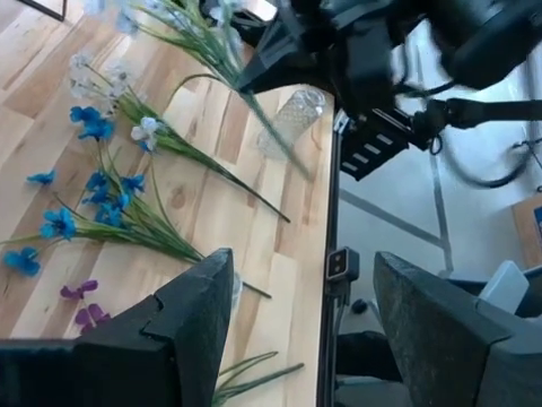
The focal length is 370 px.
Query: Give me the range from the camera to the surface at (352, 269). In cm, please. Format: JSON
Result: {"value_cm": 53.5}
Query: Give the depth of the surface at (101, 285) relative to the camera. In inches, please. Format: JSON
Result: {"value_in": 16.0}
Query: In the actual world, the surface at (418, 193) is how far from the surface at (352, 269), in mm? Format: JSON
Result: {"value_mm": 2031}
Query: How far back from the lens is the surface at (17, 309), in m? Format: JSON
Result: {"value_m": 0.358}
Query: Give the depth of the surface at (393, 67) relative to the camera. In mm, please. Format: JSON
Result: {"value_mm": 268}
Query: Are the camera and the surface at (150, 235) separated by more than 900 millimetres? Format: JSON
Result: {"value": false}
